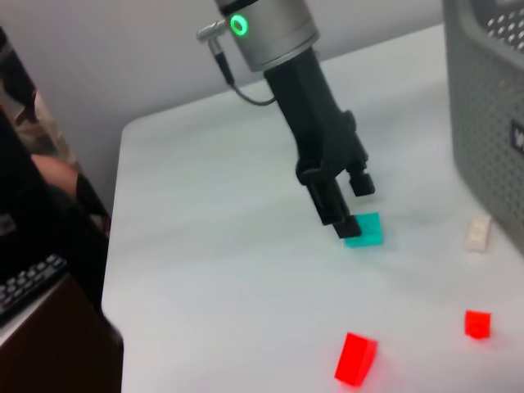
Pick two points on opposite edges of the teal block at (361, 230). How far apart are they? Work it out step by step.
Actual size ≈ 3.1 cm
Endpoints: (360, 213), (363, 247)
Size in the image = √((363 - 360)² + (247 - 213)²) = 34 px
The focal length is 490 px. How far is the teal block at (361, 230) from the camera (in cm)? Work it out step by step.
Depth = focal length × actual size / size in the image = 490 × 3.1 / 34 = 44.7 cm
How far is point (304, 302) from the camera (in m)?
0.394
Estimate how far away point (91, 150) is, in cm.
78.7
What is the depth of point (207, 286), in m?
0.435
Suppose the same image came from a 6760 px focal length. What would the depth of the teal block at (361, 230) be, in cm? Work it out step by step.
Depth = focal length × actual size / size in the image = 6760 × 3.1 / 34 = 616.4 cm
